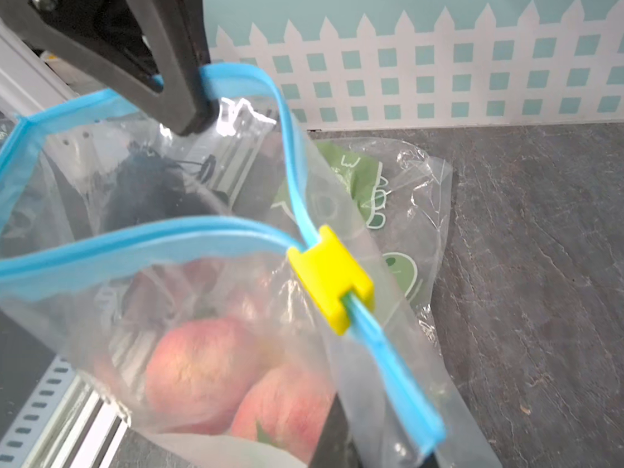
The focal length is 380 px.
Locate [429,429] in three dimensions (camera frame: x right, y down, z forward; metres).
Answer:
(0.019, 0.029, 0.061)

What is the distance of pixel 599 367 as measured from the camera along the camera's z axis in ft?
1.053

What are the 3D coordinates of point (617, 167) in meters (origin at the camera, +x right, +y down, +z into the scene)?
(0.410, -0.082, 0.439)

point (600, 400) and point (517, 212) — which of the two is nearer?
point (600, 400)

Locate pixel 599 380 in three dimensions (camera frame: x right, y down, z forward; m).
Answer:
(0.261, 0.124, 0.315)

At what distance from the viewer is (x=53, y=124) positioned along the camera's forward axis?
16.8 cm

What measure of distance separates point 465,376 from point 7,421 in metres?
0.461

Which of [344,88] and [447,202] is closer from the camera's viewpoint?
[447,202]

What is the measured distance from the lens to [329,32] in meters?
0.569

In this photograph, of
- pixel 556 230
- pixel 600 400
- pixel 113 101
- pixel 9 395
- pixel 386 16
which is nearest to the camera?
pixel 113 101

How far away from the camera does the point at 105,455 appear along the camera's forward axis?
0.406m

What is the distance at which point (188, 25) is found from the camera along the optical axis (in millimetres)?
138

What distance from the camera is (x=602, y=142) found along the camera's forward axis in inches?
18.55

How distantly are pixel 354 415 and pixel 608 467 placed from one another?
1.127 feet

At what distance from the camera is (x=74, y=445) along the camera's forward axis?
421mm

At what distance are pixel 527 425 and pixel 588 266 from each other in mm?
179

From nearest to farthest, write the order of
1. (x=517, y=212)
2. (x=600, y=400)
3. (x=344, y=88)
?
(x=600, y=400), (x=517, y=212), (x=344, y=88)

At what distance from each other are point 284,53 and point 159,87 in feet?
1.709

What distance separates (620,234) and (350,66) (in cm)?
45.0

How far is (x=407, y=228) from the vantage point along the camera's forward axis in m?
0.469

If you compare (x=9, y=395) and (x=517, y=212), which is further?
(x=9, y=395)

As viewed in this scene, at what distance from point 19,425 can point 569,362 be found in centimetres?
54.3

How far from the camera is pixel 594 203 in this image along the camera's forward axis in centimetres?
41.8
